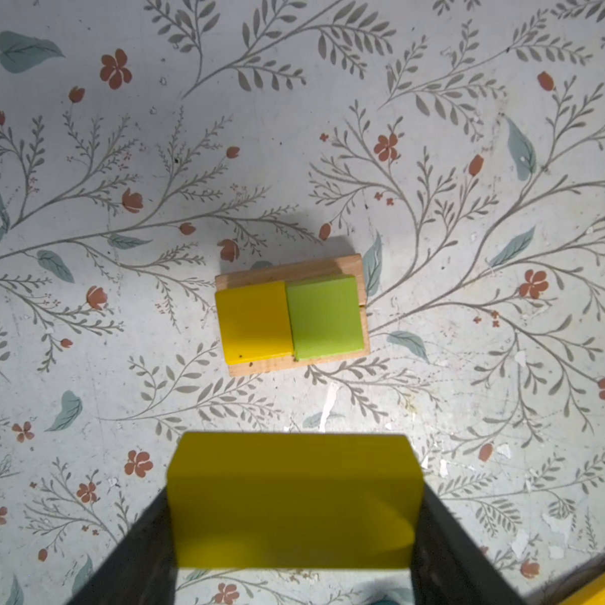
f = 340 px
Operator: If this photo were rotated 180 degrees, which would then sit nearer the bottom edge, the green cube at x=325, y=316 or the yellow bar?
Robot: the green cube
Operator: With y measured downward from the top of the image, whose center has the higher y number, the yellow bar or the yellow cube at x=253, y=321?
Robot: the yellow bar
